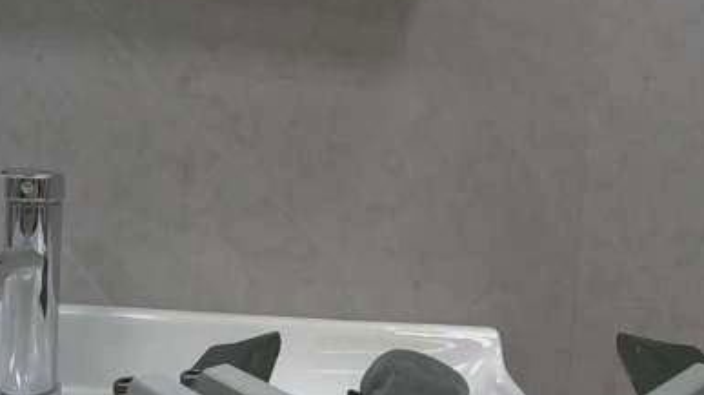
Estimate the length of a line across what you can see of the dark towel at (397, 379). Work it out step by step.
Real size ≈ 8.3 cm
Opposite edges: (360, 380), (464, 378)
Size in the image = sqrt((464 - 360)^2 + (380 - 378)^2) = 104 px
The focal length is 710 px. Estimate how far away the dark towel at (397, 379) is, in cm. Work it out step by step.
Depth = focal length * real size / size in the image = 710 * 8.3 / 104 = 56.7 cm
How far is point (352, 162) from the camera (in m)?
0.68
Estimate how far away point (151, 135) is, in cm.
65.6
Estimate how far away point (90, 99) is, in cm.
65.0
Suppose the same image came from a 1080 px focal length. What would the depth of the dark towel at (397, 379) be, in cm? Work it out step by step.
Depth = focal length * real size / size in the image = 1080 * 8.3 / 104 = 86.2 cm
